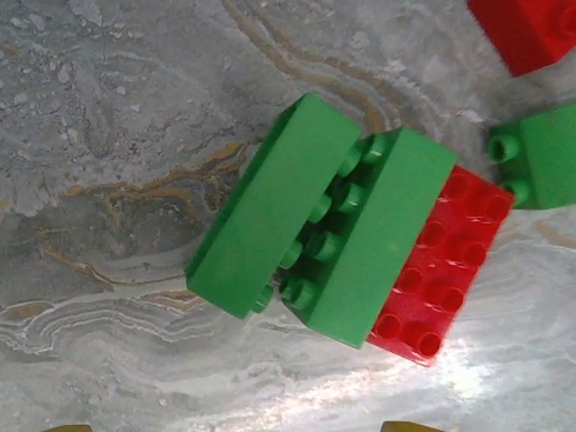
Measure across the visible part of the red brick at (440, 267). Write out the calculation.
True span ~ 6.3 cm
Endpoints: (397, 353), (486, 180)
Span in pixels = sqrt((486 - 397)**2 + (353 - 180)**2) = 195 px
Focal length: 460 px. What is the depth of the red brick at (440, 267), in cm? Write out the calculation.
Distance = focal length * true span / span in pixels = 460 * 6.3 / 195 = 14.9 cm
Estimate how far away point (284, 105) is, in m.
0.15
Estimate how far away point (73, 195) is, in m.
0.15
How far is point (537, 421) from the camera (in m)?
0.19
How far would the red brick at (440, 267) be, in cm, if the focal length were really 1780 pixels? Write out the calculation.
Distance = focal length * true span / span in pixels = 1780 * 6.3 / 195 = 57.5 cm
